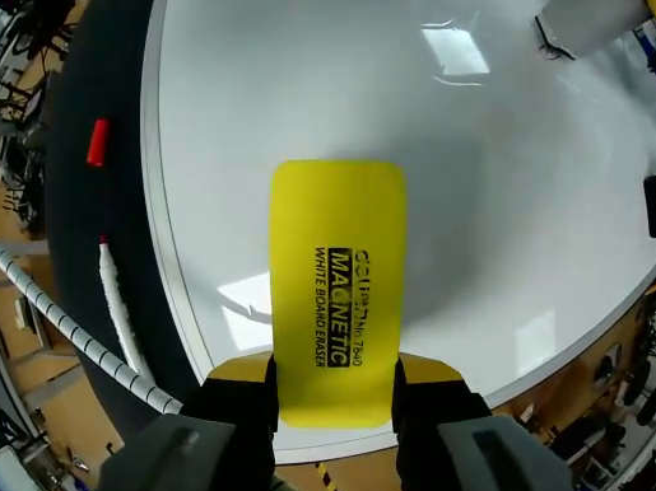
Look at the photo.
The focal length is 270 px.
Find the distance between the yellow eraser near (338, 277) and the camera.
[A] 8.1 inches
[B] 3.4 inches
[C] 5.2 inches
B
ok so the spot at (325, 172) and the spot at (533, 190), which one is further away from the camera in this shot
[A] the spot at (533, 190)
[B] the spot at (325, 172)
A
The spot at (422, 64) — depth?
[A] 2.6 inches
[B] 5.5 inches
B
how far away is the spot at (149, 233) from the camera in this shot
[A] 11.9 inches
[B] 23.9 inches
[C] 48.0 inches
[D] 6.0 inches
D
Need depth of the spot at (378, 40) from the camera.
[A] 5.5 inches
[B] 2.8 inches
A
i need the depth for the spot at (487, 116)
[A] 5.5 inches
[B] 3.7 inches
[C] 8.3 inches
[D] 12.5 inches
A
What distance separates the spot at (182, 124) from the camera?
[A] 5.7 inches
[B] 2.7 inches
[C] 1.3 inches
A
